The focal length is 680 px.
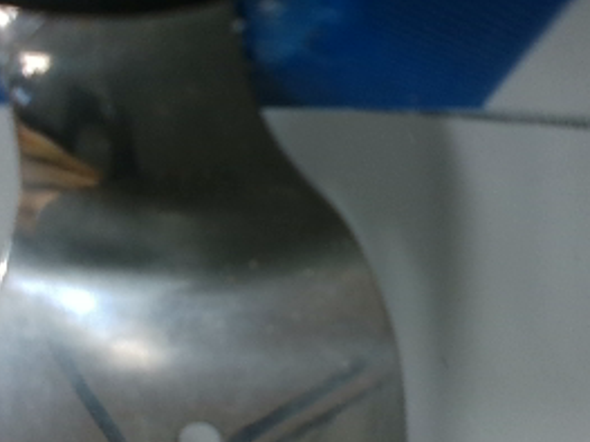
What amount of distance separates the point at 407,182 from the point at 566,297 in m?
0.042

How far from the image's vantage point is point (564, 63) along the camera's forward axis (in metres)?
0.114

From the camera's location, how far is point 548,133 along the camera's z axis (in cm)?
11.9

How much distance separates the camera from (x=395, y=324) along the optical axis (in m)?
0.134

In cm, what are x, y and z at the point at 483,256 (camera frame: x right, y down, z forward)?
(3.6, 0.7, 12.9)

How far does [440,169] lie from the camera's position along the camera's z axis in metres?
0.121

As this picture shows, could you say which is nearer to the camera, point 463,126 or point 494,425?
point 463,126

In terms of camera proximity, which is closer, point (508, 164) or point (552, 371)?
point (508, 164)

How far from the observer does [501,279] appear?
13.1 centimetres

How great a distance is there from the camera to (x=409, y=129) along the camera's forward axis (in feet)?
0.384

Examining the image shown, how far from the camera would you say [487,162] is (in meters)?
0.121

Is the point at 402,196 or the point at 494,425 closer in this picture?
the point at 402,196

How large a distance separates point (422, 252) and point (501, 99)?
0.031 meters

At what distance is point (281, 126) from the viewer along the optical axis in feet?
0.382

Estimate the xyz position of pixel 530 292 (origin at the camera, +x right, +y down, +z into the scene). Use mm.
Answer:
(46, 14, 133)

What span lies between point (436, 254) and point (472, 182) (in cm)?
1.5

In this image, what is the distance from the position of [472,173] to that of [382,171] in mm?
16

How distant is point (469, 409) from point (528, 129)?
0.061 m

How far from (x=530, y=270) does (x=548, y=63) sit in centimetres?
3.9

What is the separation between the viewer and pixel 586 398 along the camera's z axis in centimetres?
14.5

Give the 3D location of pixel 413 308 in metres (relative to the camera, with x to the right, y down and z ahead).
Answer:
(0.023, 0.017, 0.132)
